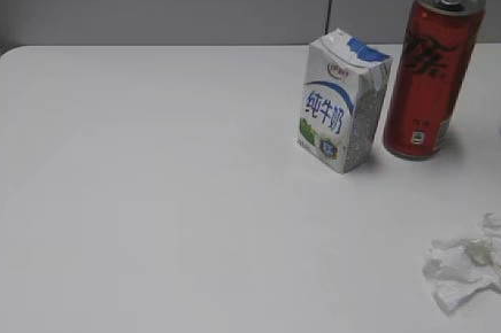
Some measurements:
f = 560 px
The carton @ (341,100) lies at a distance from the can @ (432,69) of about 7.6 cm.
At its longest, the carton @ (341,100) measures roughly 11.3 cm.
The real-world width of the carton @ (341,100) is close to 7.1 cm.
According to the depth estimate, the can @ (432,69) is 46.5 cm from the camera.
